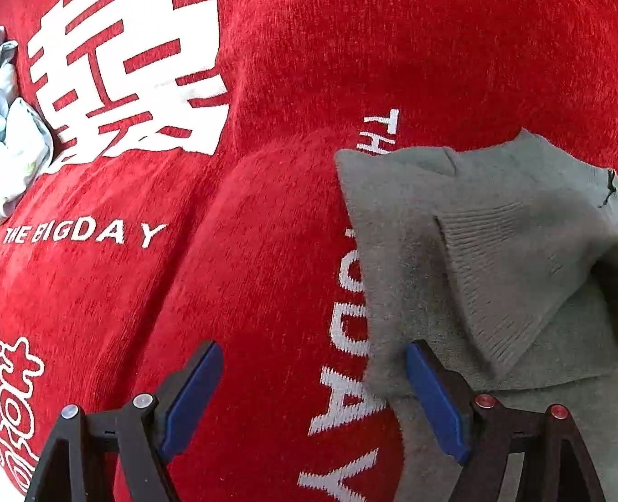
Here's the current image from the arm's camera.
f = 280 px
As for the red printed cloth @ (x=266, y=253) and the spot at pixel (x=542, y=304), the farther away is the red printed cloth @ (x=266, y=253).
The spot at pixel (x=77, y=280) appears at a camera distance of 18.6 centimeters.
The image puts the spot at pixel (x=430, y=379) at a depth of 8.5 centimeters.
The real-world distance between the spot at pixel (x=430, y=379) and the red printed cloth @ (x=266, y=253) is approximately 13.1 centimeters.
The spot at pixel (x=258, y=458) lies at roughly 11.3 centimeters from the camera.
The range from the camera to the spot at pixel (x=223, y=279) is 18.4 centimeters.
Relative to the camera, the spot at pixel (x=515, y=270) sits at a depth of 11.1 centimeters.
From the lens, the spot at pixel (x=194, y=288) is about 18.8 centimeters away.
